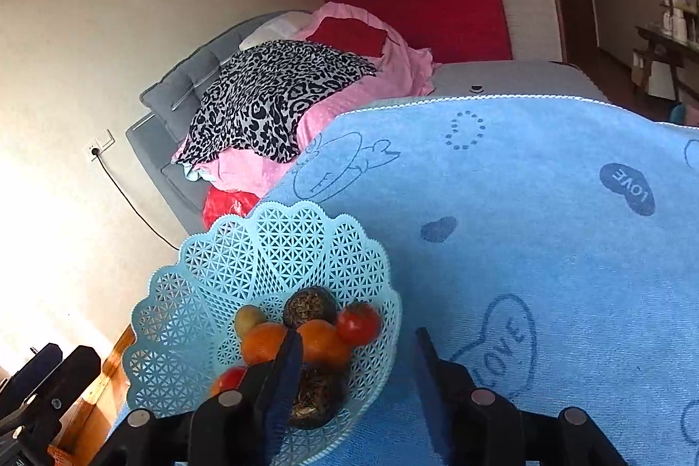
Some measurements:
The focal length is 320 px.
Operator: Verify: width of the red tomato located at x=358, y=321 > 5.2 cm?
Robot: No.
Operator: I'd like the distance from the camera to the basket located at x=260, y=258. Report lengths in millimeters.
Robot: ~280 mm.
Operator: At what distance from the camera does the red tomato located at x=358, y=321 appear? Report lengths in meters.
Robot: ~0.191 m.
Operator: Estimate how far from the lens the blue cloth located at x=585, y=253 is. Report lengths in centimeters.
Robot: ~20.8 cm.
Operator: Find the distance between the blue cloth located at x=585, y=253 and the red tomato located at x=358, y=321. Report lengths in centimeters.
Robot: ~18.8 cm.
